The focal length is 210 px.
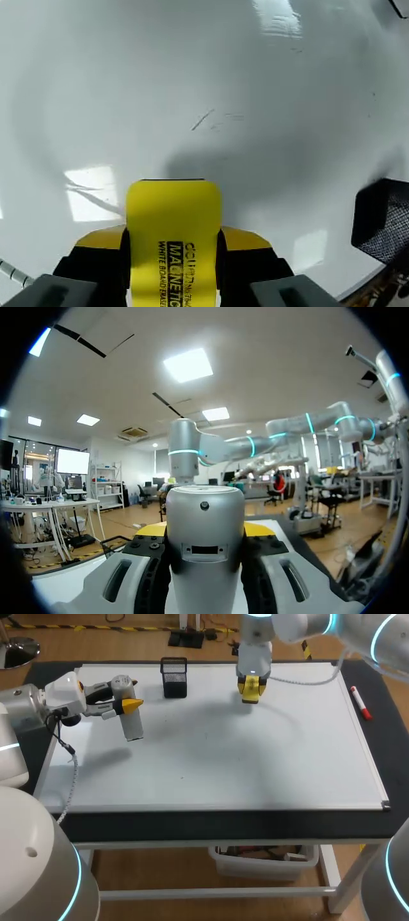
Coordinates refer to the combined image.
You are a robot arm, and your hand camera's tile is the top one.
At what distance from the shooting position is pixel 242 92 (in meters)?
0.167

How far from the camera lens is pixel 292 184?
0.177m

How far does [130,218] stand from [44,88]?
0.148 meters

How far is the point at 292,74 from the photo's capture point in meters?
0.173

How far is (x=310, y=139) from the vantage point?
0.178m

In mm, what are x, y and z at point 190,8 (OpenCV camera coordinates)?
(-8, -131, 158)

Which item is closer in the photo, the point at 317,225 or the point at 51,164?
the point at 51,164

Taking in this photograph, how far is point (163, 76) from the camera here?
0.158m

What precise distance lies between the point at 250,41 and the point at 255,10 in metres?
0.039

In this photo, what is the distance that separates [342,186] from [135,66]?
9.19 inches

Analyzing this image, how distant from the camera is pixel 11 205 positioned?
14.1 centimetres

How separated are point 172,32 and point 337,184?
8.54 inches

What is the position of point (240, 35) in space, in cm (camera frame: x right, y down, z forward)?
(3.5, -10.4, 16.5)

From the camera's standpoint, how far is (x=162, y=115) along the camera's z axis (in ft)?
0.523

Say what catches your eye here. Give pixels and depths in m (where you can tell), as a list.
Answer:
- eraser (172, 257): 0.094 m
- mesh holder (395, 218)
- whiteboard (148, 45): 0.155 m

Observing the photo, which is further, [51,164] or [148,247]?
[51,164]

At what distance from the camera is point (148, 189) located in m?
0.100

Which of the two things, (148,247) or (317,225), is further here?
(317,225)
